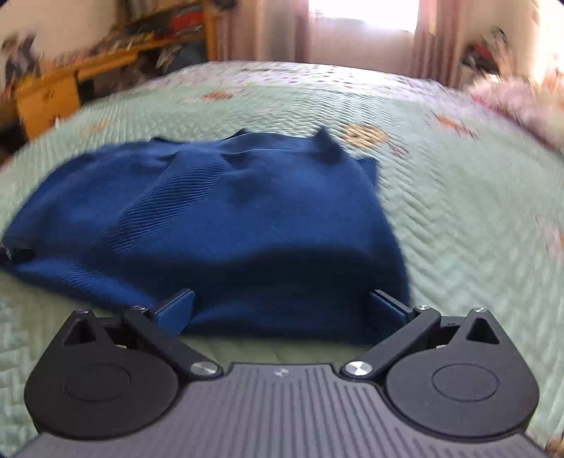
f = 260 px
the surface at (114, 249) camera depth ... 0.180m
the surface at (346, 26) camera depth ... 1.682m
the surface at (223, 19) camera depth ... 1.622m
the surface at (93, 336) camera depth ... 0.066m
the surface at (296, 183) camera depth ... 0.247m
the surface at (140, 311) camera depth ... 0.083m
